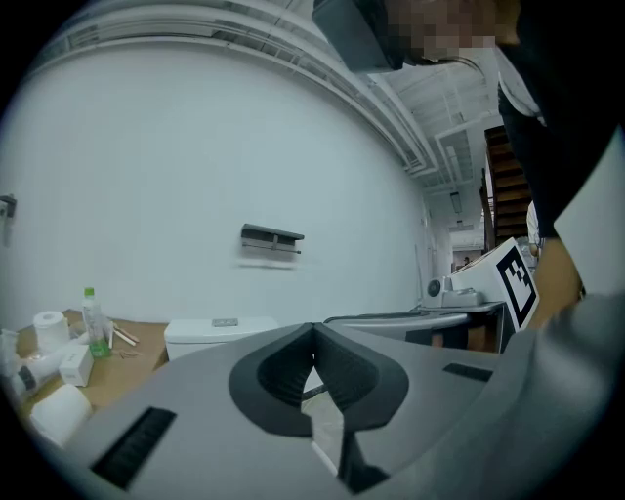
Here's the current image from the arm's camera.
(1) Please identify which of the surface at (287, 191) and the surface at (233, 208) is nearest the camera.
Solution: The surface at (233, 208) is nearer.
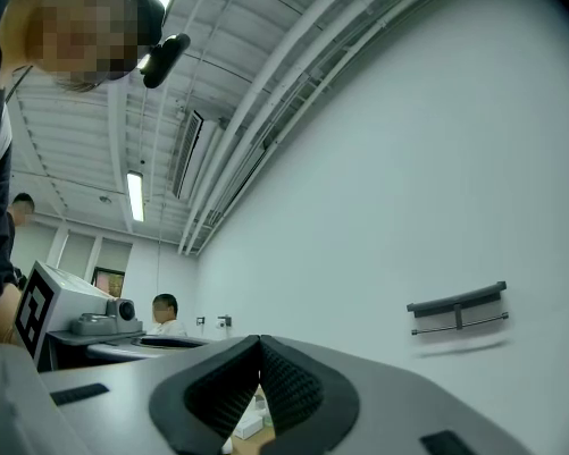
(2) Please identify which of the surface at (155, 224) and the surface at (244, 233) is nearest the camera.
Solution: The surface at (244, 233) is nearer.
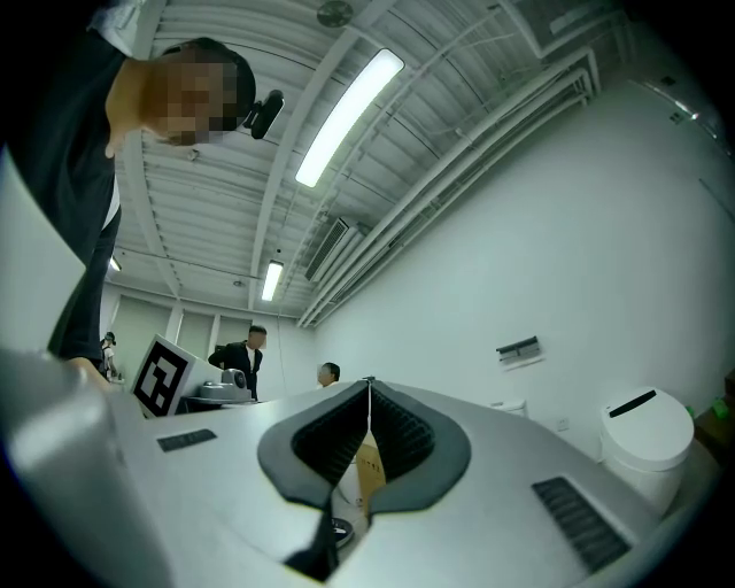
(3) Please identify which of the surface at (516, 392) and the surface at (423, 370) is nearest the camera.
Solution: The surface at (516, 392) is nearer.
